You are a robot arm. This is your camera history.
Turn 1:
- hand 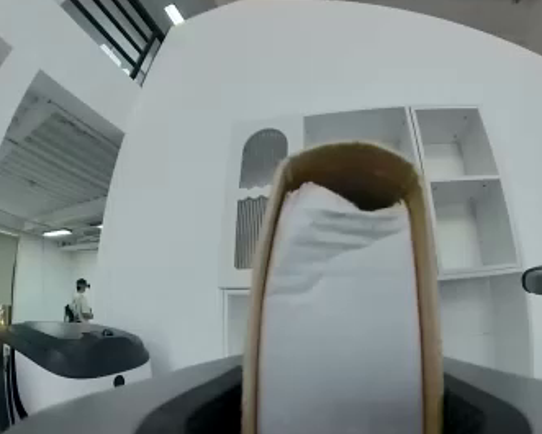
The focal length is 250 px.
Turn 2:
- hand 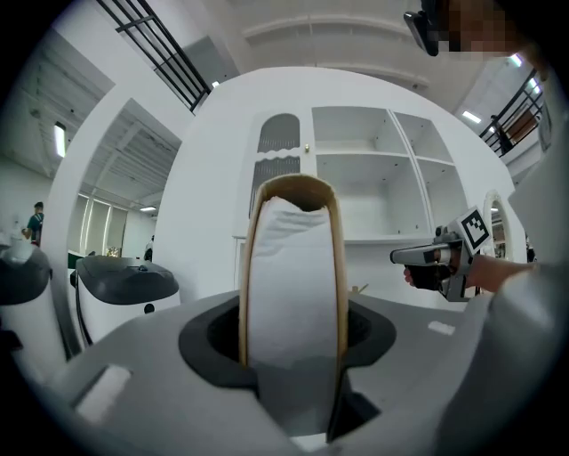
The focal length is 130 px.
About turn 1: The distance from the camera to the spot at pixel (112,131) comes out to 1.72m.
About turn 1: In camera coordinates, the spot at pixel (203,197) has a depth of 1.29m.
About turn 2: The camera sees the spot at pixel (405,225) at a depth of 0.46m.
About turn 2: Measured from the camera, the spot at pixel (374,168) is 0.50m away.
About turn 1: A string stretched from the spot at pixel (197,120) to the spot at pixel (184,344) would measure 1.24m.
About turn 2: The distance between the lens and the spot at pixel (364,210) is 0.61m.
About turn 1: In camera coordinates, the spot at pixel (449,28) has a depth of 1.13m.
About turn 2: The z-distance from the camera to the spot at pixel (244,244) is 0.46m.
